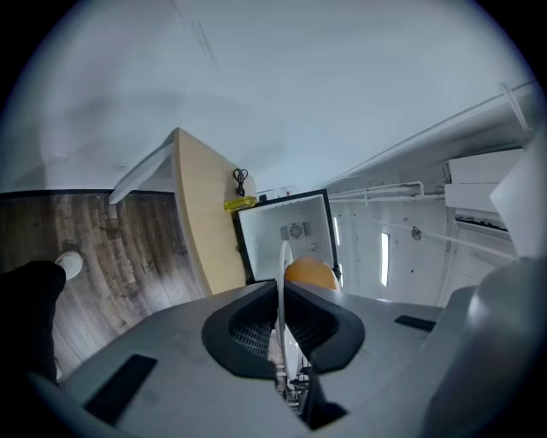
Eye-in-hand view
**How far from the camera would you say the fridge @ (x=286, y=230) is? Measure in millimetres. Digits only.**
769

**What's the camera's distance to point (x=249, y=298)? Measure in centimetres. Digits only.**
7.6

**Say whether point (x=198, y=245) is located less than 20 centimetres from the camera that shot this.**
no

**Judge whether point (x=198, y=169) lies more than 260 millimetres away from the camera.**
yes

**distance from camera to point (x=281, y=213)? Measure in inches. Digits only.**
30.1

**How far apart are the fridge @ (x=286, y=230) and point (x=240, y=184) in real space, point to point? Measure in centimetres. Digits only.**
38.7

